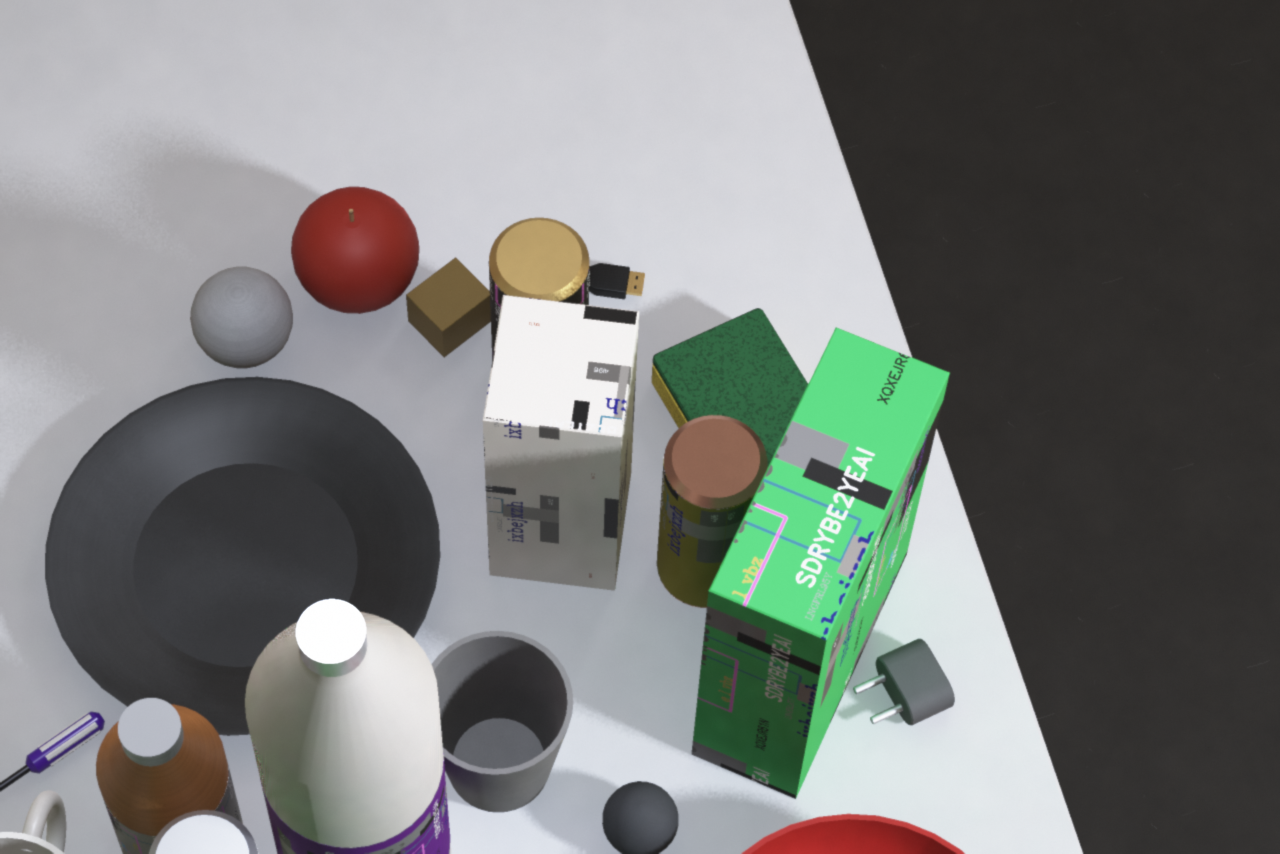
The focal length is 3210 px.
From the plug near (x=615, y=281) to the box near (x=814, y=561) it is 0.35 m.
The distance separating the spot at pixel (x=700, y=410) and the ball near (x=640, y=818) is roughly 0.24 m.
Measured from the camera, the farther of the box near (x=814, y=561) and the spot at pixel (x=1145, y=523) is the spot at pixel (x=1145, y=523).
Judging by eye, the plug near (x=615, y=281) is 1.82 m from the camera.
The estimated depth of the spot at pixel (x=700, y=410) from the camera is 1.76 m.
The photo places the ball near (x=640, y=818) at a depth of 1.65 m.
The distance from the camera to the spot at pixel (x=296, y=613) comes out to 1.73 m.
